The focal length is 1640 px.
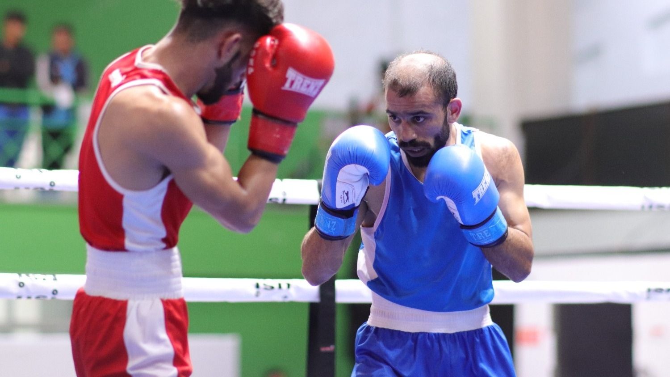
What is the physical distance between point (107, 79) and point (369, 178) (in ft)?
2.91

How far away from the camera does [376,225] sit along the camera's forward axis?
163 inches

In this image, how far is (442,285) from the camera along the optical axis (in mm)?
4070

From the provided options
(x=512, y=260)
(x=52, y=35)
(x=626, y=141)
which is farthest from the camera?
(x=52, y=35)

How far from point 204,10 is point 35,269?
9495 millimetres

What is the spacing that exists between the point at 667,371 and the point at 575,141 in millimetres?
3091

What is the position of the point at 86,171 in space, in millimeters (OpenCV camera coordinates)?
(-480, -33, 3180)

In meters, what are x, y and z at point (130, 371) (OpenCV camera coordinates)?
(-0.38, 0.34, 3.09)

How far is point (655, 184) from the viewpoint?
12.4m

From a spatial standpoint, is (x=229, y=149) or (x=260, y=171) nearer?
(x=260, y=171)

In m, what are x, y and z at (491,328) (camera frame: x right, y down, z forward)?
(0.40, 0.36, 4.20)

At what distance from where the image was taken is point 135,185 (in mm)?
3088

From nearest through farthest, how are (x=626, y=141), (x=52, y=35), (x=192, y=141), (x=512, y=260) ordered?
(x=192, y=141), (x=512, y=260), (x=626, y=141), (x=52, y=35)

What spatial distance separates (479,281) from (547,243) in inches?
422

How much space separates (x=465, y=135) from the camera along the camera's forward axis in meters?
4.34

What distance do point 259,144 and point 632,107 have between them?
9782mm

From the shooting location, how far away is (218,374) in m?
12.5

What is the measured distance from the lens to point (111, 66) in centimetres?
332

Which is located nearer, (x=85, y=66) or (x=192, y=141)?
(x=192, y=141)

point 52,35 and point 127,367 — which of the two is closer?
point 127,367

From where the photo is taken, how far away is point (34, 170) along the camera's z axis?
4344mm

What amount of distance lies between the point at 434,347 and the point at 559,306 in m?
3.39

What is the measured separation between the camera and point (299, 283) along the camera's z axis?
179 inches
